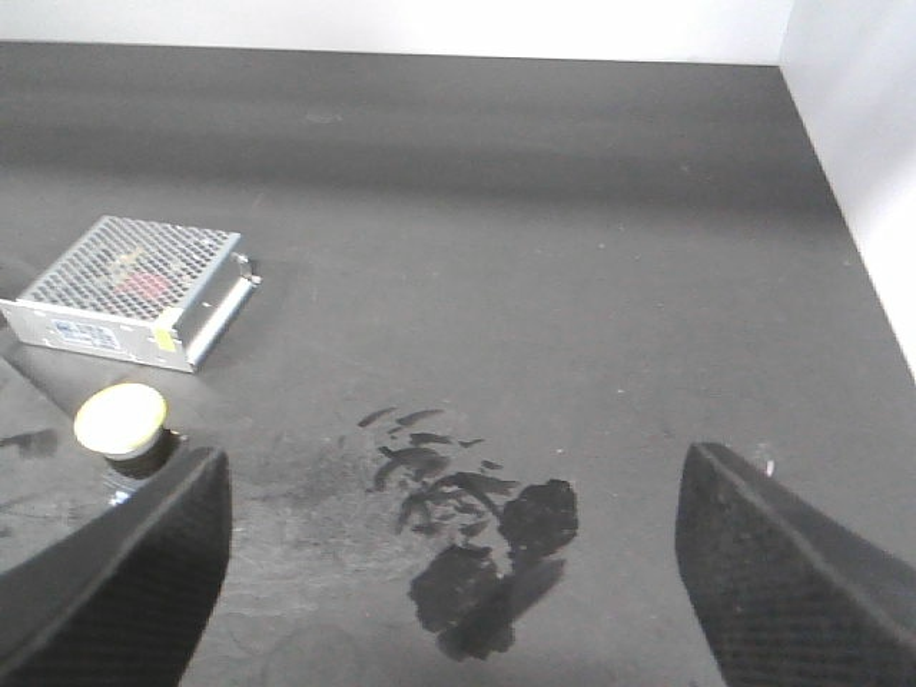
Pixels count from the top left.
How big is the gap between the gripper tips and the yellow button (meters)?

0.262 m.

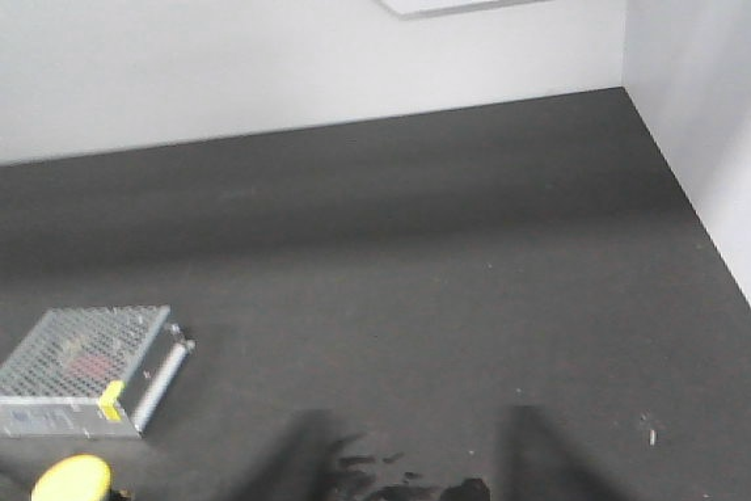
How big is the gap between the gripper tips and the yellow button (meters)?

0.296 m.

